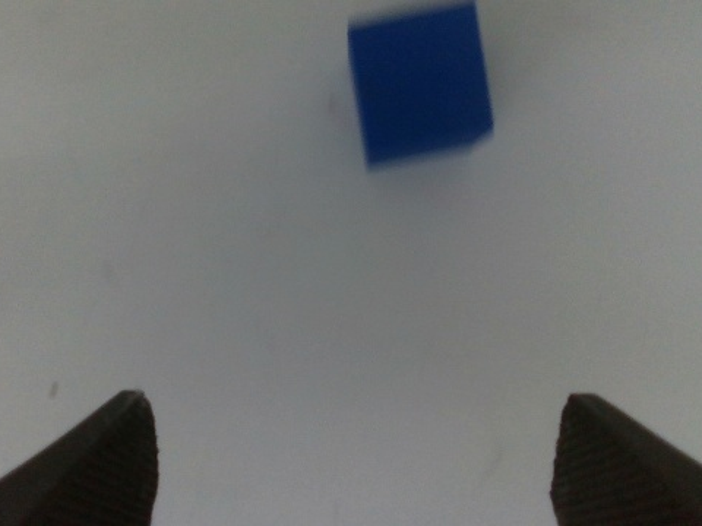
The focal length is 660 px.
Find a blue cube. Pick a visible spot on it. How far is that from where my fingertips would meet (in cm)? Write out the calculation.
Where the fingertips would meet: at (351, 444), depth ≈ 11.9 cm
Blue cube: at (416, 51), depth ≈ 26.0 cm
Forward = object depth - fingertip depth = 26.0 - 11.9 = 14.1 cm
Right of the fingertips ≈ 3.4 cm
Down from the fingertips ≈ -11.6 cm
Distance = √(forward² + right² + down²) = √(14.1² + 3.4² + (-11.6)²) = 18.6 cm
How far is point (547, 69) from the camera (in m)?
0.31
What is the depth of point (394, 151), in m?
0.26
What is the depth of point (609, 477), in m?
0.10
